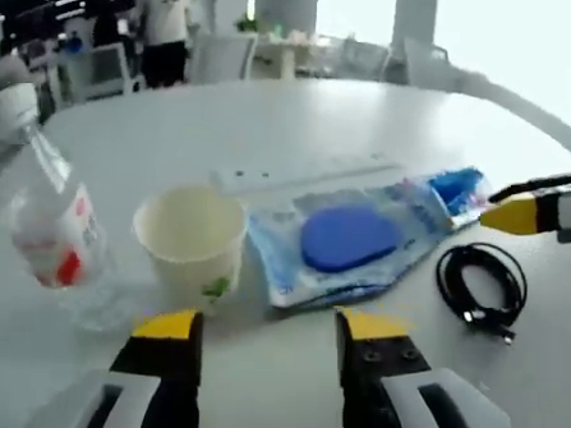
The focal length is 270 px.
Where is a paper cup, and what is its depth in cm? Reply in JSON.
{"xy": [192, 228], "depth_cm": 18.1}
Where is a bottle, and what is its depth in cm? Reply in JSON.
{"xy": [41, 199], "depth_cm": 10.1}
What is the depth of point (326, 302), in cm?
19.4
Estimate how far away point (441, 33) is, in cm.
180.2
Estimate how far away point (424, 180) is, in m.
0.283
